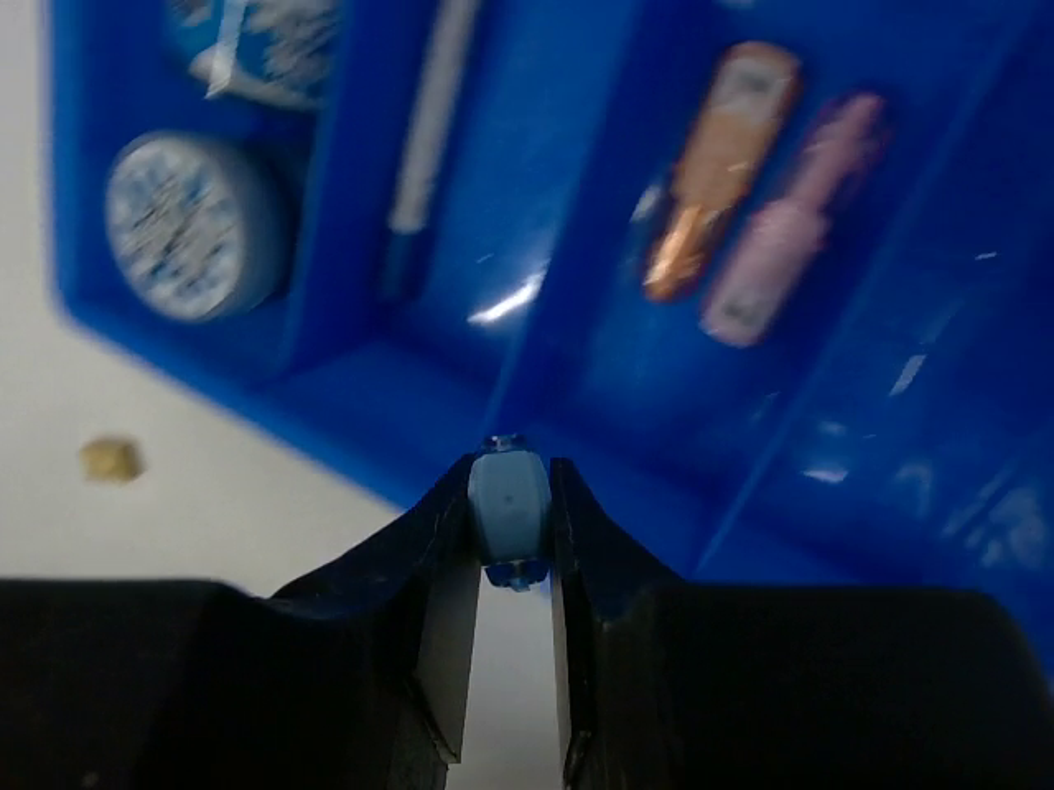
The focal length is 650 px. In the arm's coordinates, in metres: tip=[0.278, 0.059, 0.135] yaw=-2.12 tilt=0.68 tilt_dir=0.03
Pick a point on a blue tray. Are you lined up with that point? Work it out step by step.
Blue tray: pixel (873, 445)
Where the gripper would land if it went straight down: (648, 354)
Gap right in the image ≈ 0.083 m
Gap up in the image ≈ -0.026 m
Image right, in the arm's axes = (cos(yaw), sin(yaw)) = (cos(-2.12), sin(-2.12)) = (-0.522, -0.853)
Image up, in the arm's axes = (-sin(yaw), cos(yaw)) = (0.853, -0.522)
Move = gap right × image right + gap up × image up = 0.083 × (-0.522, -0.853) + (-0.026) × (0.853, -0.522) = (-0.066, -0.057) m
New position = tip + move = (0.278, 0.059) + (-0.066, -0.057) = (0.212, 0.002) m
Length of the move = √((-0.066)² + (-0.057)²) = 0.087 m
Lined up (within 0.02 m)? 0.087 ≥ 0.02, so no
